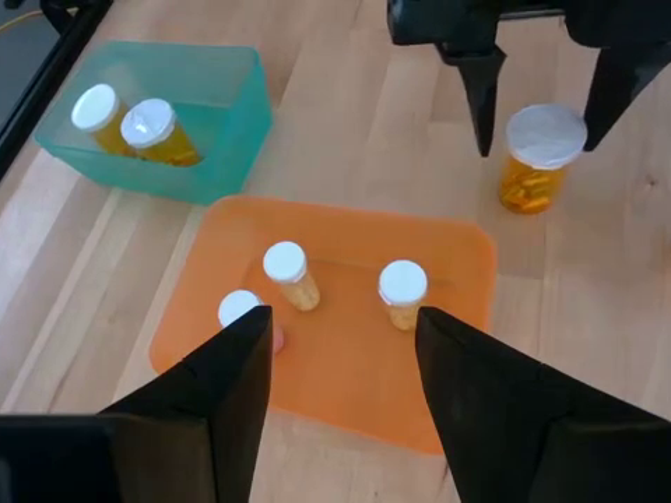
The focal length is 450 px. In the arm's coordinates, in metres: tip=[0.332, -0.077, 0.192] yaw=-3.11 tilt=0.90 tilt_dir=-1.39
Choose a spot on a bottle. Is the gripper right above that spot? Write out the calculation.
Bottle: at (544, 154)
Where the gripper would land: (380, 452)
Offset right in the picture ≈ 0.117 m
Offset up in the picture ≈ 0.153 m
Picture right, in the arm's axes = (cos(yaw), sin(yaw)) = (cos(-3.11), sin(-3.11)) = (-1.000, -0.032)
Picture up, in the arm's axes = (-sin(yaw), cos(yaw)) = (0.032, -1.000)
Move = offset right · picture right + offset up · picture up = 0.117 · (-1.000, -0.032) + 0.153 · (0.032, -1.000) = (-0.112, -0.157) m
New position = tip + move = (0.332, -0.077) + (-0.112, -0.157) = (0.220, -0.234) m
Distance to move = √((-0.112)² + (-0.157)²) = 0.193 m
Lined up (within 0.02 m)? 0.193 ≥ 0.02, so no
